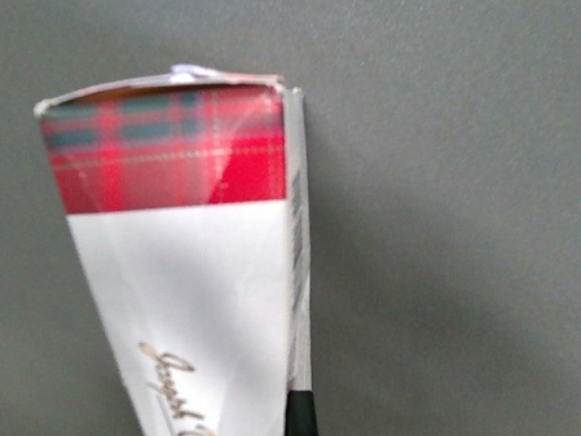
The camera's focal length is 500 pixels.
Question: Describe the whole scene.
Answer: A mostly white box with a red plaid band near its top and cursive writing on its side sits against a plain grey surface. A dark object, likely a gripper finger, pokes in at the bottom edge beside the box. The picture is somewhat blurry.

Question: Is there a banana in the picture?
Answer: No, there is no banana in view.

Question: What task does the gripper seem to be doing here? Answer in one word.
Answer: Grasping

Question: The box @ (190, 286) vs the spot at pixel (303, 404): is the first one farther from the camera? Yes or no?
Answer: No.

